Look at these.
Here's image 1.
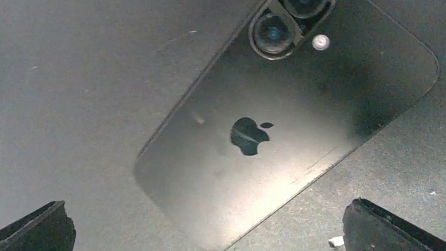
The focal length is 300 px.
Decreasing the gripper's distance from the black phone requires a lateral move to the right.
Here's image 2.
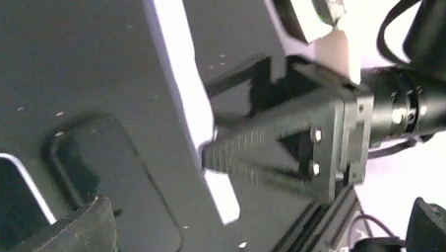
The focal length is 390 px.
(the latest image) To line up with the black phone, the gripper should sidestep left.
